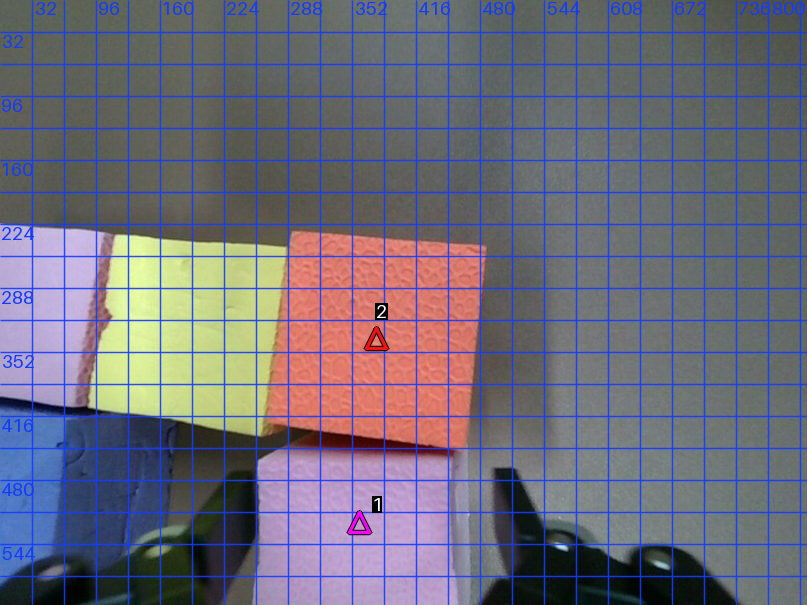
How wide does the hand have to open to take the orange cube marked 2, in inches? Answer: 2 inches
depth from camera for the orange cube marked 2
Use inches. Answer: 6 inches
